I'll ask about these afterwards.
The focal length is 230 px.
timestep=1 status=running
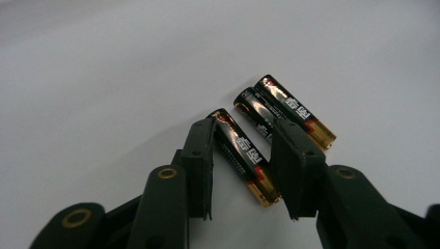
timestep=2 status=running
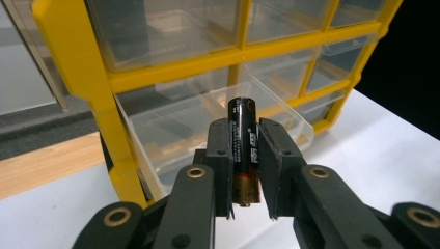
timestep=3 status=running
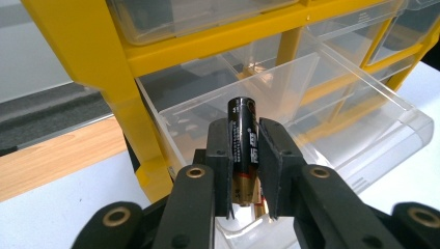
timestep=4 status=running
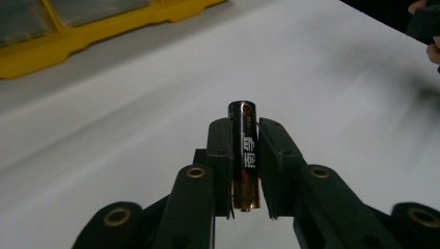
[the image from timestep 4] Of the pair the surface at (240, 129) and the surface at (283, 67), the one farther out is the surface at (283, 67).
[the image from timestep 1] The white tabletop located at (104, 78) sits 5 inches from the camera.
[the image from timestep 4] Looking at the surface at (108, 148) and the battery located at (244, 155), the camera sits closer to the battery located at (244, 155).
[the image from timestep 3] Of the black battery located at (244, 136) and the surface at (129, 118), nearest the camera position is the black battery located at (244, 136).
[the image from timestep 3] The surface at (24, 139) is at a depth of 43 inches.
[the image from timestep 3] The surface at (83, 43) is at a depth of 4 inches.
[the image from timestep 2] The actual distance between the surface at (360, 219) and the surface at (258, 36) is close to 8 inches.
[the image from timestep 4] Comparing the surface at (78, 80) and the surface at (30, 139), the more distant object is the surface at (78, 80).
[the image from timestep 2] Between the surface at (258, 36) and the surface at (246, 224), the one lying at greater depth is the surface at (246, 224).
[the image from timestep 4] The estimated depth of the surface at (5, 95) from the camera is 8 inches.
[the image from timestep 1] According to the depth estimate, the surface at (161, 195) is 2 inches from the camera.
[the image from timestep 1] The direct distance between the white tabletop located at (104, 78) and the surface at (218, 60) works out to 3 inches.
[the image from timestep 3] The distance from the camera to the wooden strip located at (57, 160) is 13 inches.
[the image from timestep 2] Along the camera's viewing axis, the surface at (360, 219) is 2 inches out.
